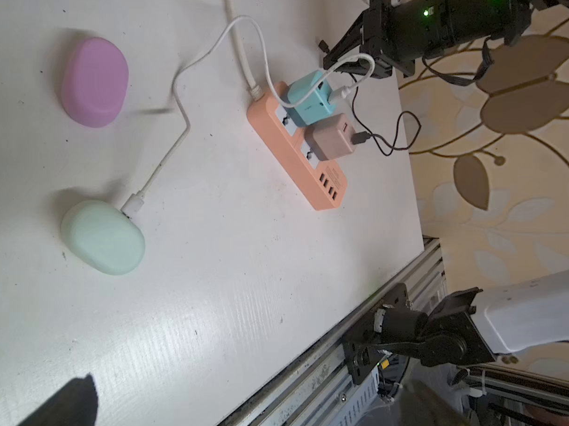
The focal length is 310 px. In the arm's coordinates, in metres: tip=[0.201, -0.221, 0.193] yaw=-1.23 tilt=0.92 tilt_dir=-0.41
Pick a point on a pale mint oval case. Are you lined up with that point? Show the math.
Pale mint oval case: at (100, 235)
Spot straight below the gripper: (80, 322)
Offset right in the picture ≈ 0.001 m
Offset up in the picture ≈ 0.058 m
Picture right, in the arm's axes = (cos(yaw), sin(yaw)) = (cos(-1.23), sin(-1.23)) = (0.334, -0.942)
Picture up, in the arm's axes = (-sin(yaw), cos(yaw)) = (0.942, 0.334)
Move = offset right × picture right + offset up × picture up = 0.001 × (0.334, -0.942) + 0.058 × (0.942, 0.334) = (0.055, 0.018) m
Goal = tip + move = (0.201, -0.221) + (0.055, 0.018) = (0.256, -0.203) m
Length of the move = √(0.055² + 0.018²) = 0.058 m
Lined up (within 0.02 m)? 0.058 ≥ 0.02, so no
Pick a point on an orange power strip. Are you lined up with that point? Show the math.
Orange power strip: at (318, 177)
Spot straight below the gripper: (80, 322)
Offset right in the picture ≈ 0.241 m
Offset up in the picture ≈ 0.137 m
Picture right, in the arm's axes = (cos(yaw), sin(yaw)) = (cos(-1.23), sin(-1.23)) = (0.334, -0.942)
Picture up, in the arm's axes = (-sin(yaw), cos(yaw)) = (0.942, 0.334)
Move = offset right × picture right + offset up × picture up = 0.241 × (0.334, -0.942) + 0.137 × (0.942, 0.334) = (0.210, -0.181) m
Goal = tip + move = (0.201, -0.221) + (0.210, -0.181) = (0.411, -0.402) m
Length of the move = √(0.210² + (-0.181)²) = 0.277 m
Lined up (within 0.02 m)? 0.277 ≥ 0.02, so no
